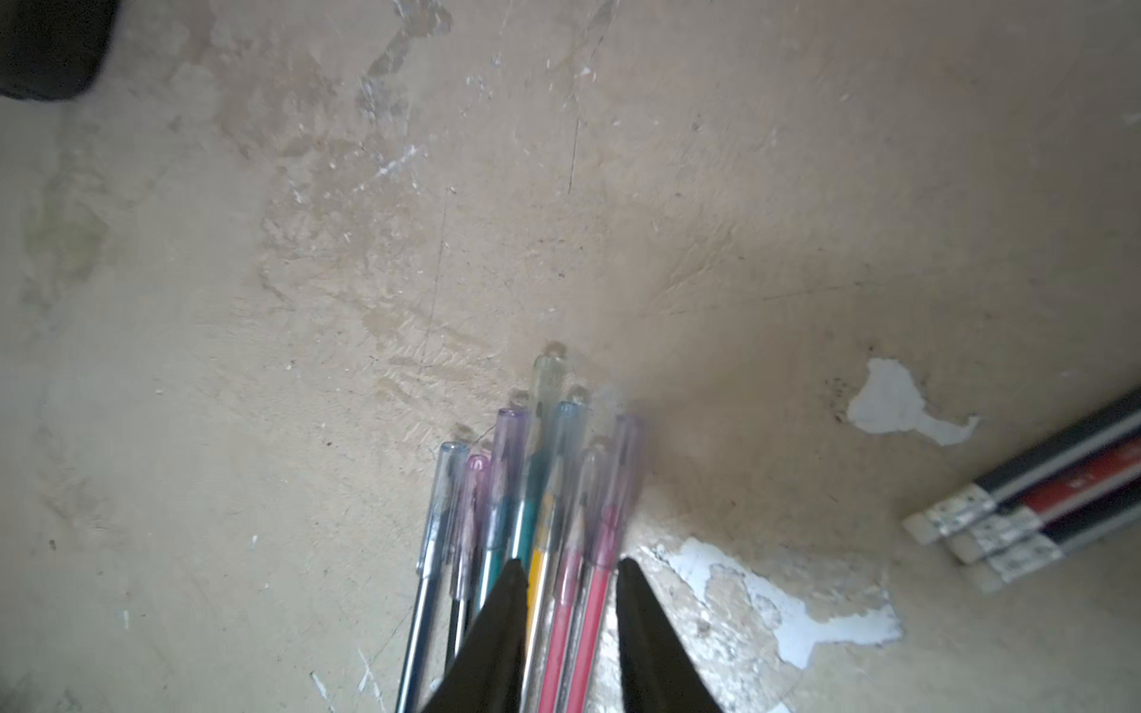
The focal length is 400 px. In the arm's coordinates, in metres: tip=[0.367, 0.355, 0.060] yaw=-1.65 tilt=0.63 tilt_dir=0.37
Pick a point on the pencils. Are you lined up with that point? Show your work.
Pencils: pixel (595, 611)
Going straight down, the gripper lands at: (604, 533)
Error right in the picture ≈ -0.004 m
Error up in the picture ≈ -0.024 m
Picture right, in the arm's axes = (cos(yaw), sin(yaw)) = (cos(-1.65), sin(-1.65)) = (-0.079, -0.997)
Picture up, in the arm's axes = (-sin(yaw), cos(yaw)) = (0.997, -0.079)
Move = error right * picture right + error up * picture up = -0.004 * (-0.079, -0.997) + (-0.024) * (0.997, -0.079) = (-0.024, 0.006) m
Goal = tip + move = (0.367, 0.355) + (-0.024, 0.006) = (0.343, 0.361) m
Distance to move = sqrt((-0.024)^2 + 0.006^2) = 0.025 m
Lined up (within 0.02 m)? 0.025 >= 0.02, so no
